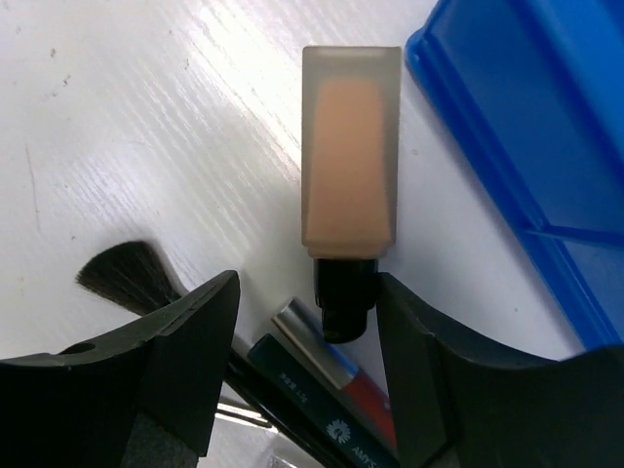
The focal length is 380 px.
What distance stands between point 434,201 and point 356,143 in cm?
4.6

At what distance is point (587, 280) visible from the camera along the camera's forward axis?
5.17 inches

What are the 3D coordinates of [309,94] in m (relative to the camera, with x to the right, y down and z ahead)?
(-0.004, -0.046, 0.129)

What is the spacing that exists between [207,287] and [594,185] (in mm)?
111

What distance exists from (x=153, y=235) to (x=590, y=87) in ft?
0.489

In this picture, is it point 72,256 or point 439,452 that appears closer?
point 439,452

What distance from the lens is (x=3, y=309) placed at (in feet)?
0.524

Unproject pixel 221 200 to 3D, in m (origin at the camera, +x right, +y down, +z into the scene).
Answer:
(-0.040, -0.012, 0.154)

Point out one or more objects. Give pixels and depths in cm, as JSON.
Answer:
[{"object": "tan foundation tube", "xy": [349, 146], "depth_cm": 12.8}]

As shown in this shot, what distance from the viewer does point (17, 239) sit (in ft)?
0.514

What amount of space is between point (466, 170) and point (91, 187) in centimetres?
15.2

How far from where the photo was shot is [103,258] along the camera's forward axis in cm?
14.8

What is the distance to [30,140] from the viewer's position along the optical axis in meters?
0.152

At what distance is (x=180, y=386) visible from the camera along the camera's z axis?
0.296 ft

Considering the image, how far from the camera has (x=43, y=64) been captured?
0.149m

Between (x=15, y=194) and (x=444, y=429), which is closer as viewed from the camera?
(x=444, y=429)

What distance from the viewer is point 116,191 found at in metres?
0.154

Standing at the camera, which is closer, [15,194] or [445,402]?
[445,402]
